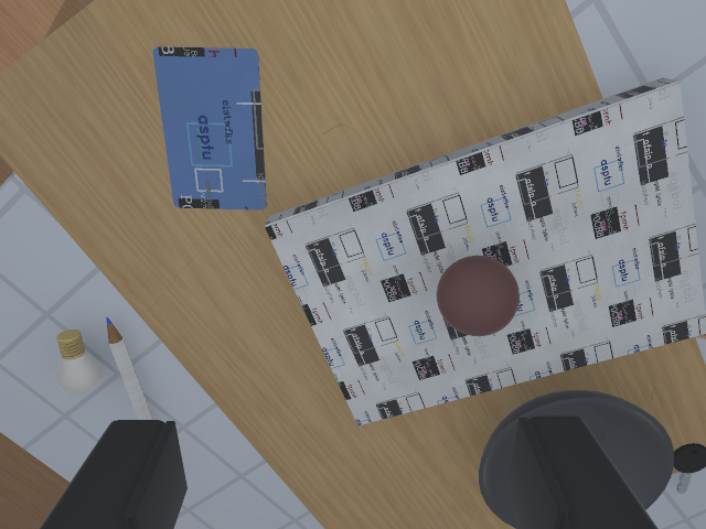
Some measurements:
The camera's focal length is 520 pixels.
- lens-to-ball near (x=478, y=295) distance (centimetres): 25.4
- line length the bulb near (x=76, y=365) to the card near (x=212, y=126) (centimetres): 17.6
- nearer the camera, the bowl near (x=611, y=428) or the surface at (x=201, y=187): surface at (x=201, y=187)
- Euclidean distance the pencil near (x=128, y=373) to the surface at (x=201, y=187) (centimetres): 13.9
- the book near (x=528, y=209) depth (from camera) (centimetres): 27.7
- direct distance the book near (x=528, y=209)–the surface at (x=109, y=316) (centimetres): 26.5
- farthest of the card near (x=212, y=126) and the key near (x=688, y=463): key
